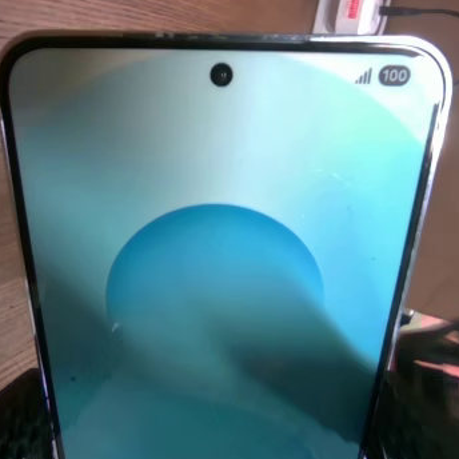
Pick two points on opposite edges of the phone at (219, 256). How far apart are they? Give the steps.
True size ~ 6.9 cm
Edge pixels: (23, 256), (412, 256)
Size in pixels = 412 - 23 = 389 px
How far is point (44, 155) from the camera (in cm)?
6.9
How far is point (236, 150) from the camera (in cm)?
6.9
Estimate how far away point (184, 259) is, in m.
0.07
